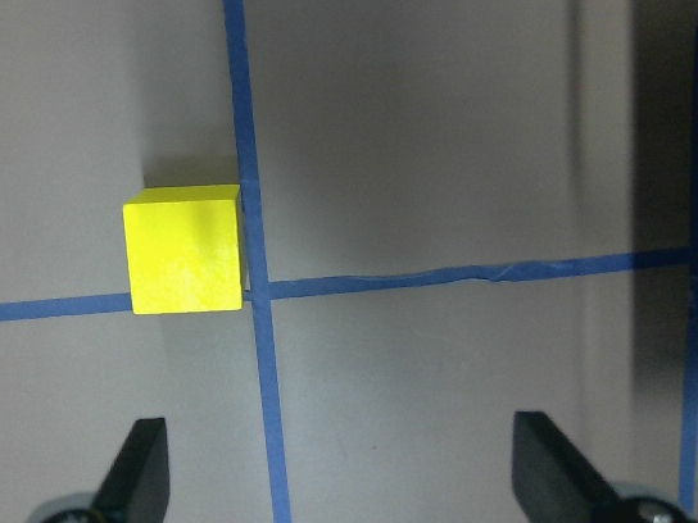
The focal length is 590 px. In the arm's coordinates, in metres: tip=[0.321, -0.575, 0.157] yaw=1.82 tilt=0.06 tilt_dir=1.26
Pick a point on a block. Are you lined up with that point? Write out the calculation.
Block: pixel (182, 235)
Where the gripper would land: (300, 280)
Gap right in the image ~ -0.055 m
Gap up in the image ~ 0.036 m
Image right, in the arm's axes = (cos(yaw), sin(yaw)) = (cos(1.82), sin(1.82)) = (-0.247, 0.969)
Image up, in the arm's axes = (-sin(yaw), cos(yaw)) = (-0.969, -0.247)
Move = gap right * image right + gap up * image up = -0.055 * (-0.247, 0.969) + 0.036 * (-0.969, -0.247) = (-0.021, -0.062) m
New position = tip + move = (0.321, -0.575) + (-0.021, -0.062) = (0.300, -0.637) m
Length of the move = sqrt((-0.021)**2 + (-0.062)**2) = 0.065 m
Lined up (within 0.02 m)? 0.065 >= 0.02, so no
